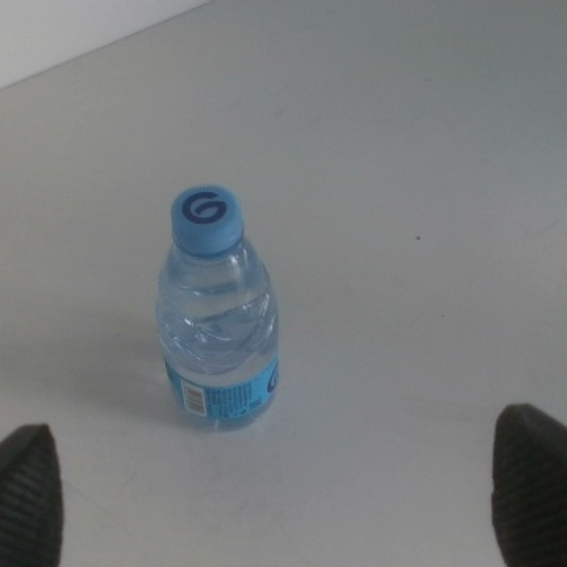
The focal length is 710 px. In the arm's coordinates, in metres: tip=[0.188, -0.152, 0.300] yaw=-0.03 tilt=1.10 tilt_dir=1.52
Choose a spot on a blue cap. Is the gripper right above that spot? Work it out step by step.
Blue cap: at (207, 221)
Going straight down, the gripper lands: below the image
Error right in the image ≈ -0.024 m
Error up in the image ≈ 0.165 m
Image right, in the arm's axes = (cos(yaw), sin(yaw)) = (cos(-0.03), sin(-0.03)) = (1.000, -0.030)
Image up, in the arm's axes = (-sin(yaw), cos(yaw)) = (0.030, 1.000)
Move = error right * image right + error up * image up = -0.024 * (1.000, -0.030) + 0.165 * (0.030, 1.000) = (-0.019, 0.166) m
Target = tip + move = (0.188, -0.152) + (-0.019, 0.166) = (0.169, 0.014) m
Length of the move = sqrt((-0.019)^2 + 0.166^2) = 0.167 m
Lined up (within 0.02 m)? 0.167 >= 0.02, so no
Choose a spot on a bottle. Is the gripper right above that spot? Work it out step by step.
Bottle: at (218, 314)
Going straight down, the gripper lands: below the image
Error right in the image ≈ -0.023 m
Error up in the image ≈ 0.155 m
Image right, in the arm's axes = (cos(yaw), sin(yaw)) = (cos(-0.03), sin(-0.03)) = (1.000, -0.030)
Image up, in the arm's axes = (-sin(yaw), cos(yaw)) = (0.030, 1.000)
Move = error right * image right + error up * image up = -0.023 * (1.000, -0.030) + 0.155 * (0.030, 1.000) = (-0.018, 0.156) m
Target = tip + move = (0.188, -0.152) + (-0.018, 0.156) = (0.170, 0.004) m
Length of the move = sqrt((-0.018)^2 + 0.156^2) = 0.157 m
Lined up (within 0.02 m)? 0.157 >= 0.02, so no
